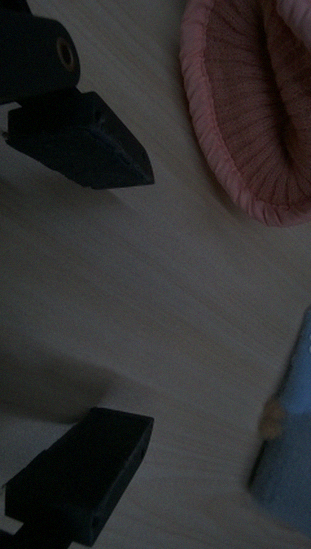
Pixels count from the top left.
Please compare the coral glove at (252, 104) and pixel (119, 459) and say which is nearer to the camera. pixel (119, 459)
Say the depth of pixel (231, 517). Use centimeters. 13.5 cm
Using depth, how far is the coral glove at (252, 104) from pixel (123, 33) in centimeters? 5.7 cm
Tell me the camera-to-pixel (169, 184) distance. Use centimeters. 11.8 cm
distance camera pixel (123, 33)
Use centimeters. 10.7 cm
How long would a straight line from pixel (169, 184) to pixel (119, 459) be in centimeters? 9.8 cm
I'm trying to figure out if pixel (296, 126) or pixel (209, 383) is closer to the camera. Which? pixel (296, 126)
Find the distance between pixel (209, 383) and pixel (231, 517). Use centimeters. 6.9 cm
